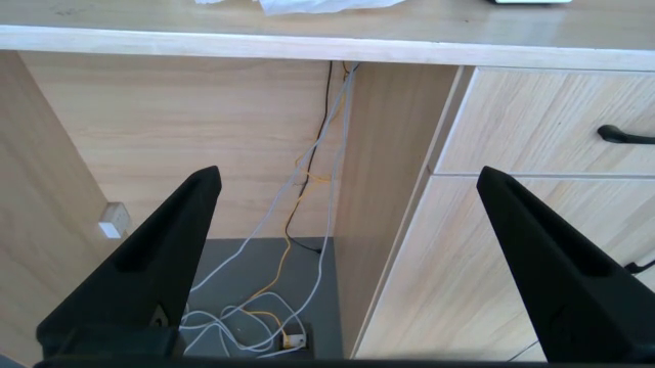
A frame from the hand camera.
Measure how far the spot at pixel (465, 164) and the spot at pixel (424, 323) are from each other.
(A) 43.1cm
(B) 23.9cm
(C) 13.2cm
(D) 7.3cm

(A)

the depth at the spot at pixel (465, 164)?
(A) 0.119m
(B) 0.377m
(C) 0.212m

(B)

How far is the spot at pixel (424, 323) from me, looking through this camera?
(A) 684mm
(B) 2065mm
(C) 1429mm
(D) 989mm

(A)

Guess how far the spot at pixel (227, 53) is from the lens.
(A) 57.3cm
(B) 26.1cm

(B)

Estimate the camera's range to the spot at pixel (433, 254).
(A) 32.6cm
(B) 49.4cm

(B)

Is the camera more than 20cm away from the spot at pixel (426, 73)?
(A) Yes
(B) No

(A)

